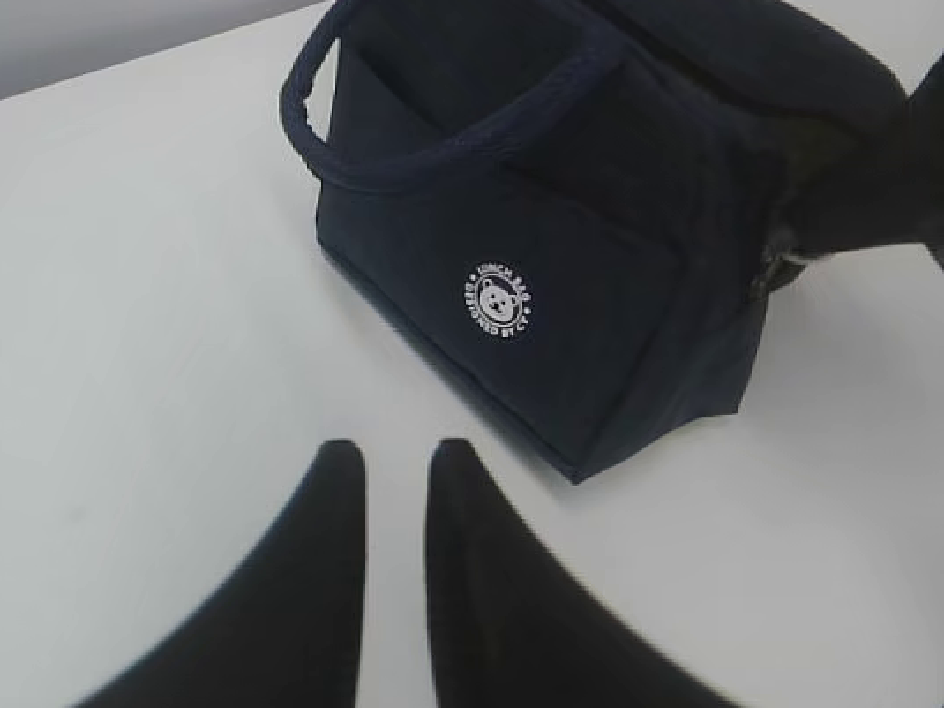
Q1. Edge to edge, how wide is the small white round logo at pixel x=498, y=297, in m? Leave out the unit.
A1. 0.03

Q2. How far apart are the small white round logo at pixel x=498, y=297 and the bag at pixel x=581, y=133 in real space, point to point, in m? Leave out the unit.
A2. 0.10

Q3. How far does the bag at pixel x=581, y=133 lie from the point of view of this shot, in m? Leave out the unit.
A3. 0.30

